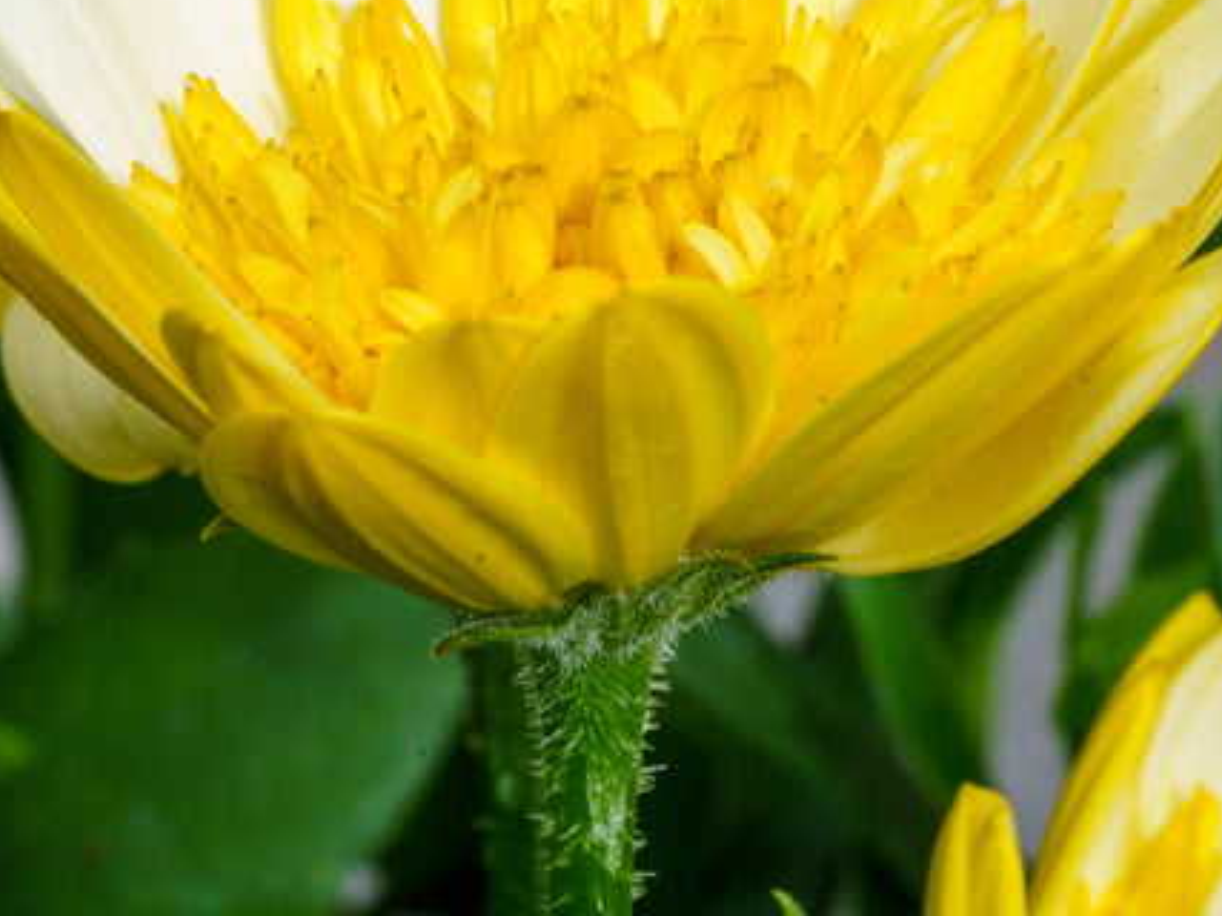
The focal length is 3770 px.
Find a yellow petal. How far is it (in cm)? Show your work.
Position in the image: (934, 407)
Edge pixels: (711, 539), (1163, 247)
Size in pixels = sqrt((1163 - 711)**2 + (539 - 247)**2) = 538 px
Physical size ~ 1.2 cm
Distance = focal length * physical size / size in pixels = 3770 * 1.2 / 538 = 8.4 cm
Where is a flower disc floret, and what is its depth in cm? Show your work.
Position in the image: (633, 156)
Edge pixels: (135, 181), (1080, 147)
Size in pixels = sqrt((1080 - 135)**2 + (181 - 147)**2) = 946 px
Physical size ~ 2.4 cm
Distance = focal length * physical size / size in pixels = 3770 * 2.4 / 946 = 9.6 cm
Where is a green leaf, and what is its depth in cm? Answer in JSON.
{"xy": [193, 748], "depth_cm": 12.5}
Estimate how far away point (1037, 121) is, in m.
0.10
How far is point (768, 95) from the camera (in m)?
0.10
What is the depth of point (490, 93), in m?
0.10
